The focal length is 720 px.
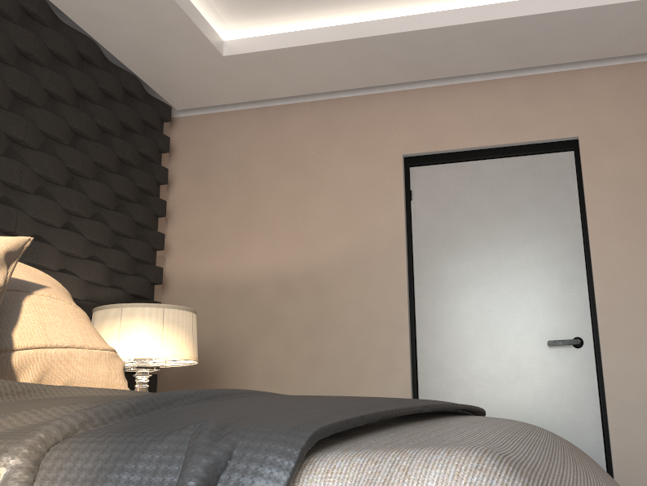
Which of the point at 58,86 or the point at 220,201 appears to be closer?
the point at 58,86

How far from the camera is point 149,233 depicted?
164 inches

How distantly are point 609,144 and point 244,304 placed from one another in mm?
2246

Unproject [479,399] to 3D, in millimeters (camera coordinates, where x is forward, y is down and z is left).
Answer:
(3728, 829, -822)

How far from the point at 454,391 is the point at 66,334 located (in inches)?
99.8

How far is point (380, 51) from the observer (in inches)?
149

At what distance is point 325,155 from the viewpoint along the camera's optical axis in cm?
427

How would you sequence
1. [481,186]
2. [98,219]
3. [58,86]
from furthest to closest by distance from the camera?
[481,186]
[98,219]
[58,86]

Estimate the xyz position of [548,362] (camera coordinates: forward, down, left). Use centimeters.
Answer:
(366, 63, -118)

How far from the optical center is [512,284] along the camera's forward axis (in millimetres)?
3812

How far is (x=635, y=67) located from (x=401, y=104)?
134cm

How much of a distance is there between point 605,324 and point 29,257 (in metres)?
2.73

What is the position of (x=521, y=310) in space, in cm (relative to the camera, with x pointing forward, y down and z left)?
(377, 36, -106)

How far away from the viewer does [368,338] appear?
3.93 m

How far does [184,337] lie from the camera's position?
3.14 metres

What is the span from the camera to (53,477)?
562mm

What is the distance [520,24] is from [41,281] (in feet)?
8.74

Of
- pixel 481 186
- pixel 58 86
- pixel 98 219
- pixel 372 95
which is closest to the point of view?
pixel 58 86

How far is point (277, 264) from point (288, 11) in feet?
4.59

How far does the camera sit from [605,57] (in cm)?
379

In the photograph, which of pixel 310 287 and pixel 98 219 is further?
pixel 310 287

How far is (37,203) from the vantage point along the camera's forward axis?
326 cm

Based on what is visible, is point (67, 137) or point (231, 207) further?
point (231, 207)
